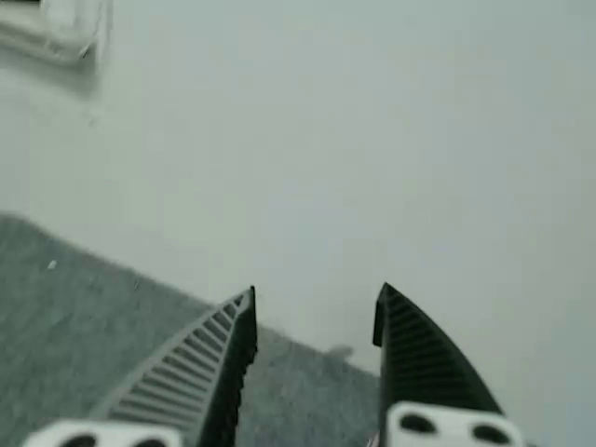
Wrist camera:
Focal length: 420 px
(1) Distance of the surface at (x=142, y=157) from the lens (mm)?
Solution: Around 450 mm.
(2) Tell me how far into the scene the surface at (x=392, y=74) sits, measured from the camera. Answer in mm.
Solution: Around 374 mm.
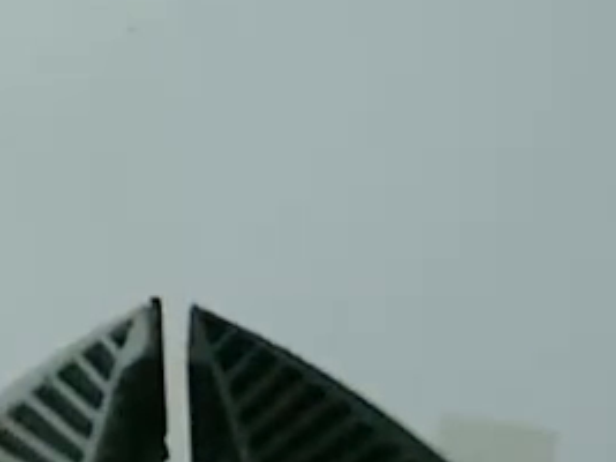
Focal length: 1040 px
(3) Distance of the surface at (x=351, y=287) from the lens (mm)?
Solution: Around 457 mm.
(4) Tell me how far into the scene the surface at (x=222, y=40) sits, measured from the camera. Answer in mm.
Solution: Around 466 mm.
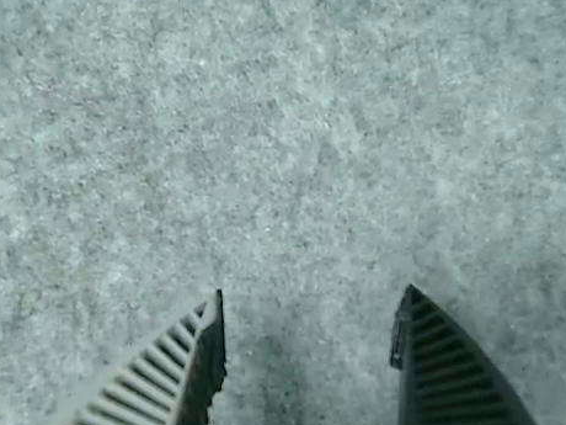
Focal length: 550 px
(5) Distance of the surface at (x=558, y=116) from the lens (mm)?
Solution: Around 158 mm.
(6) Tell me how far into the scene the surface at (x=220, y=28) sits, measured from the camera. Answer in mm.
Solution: Around 154 mm.
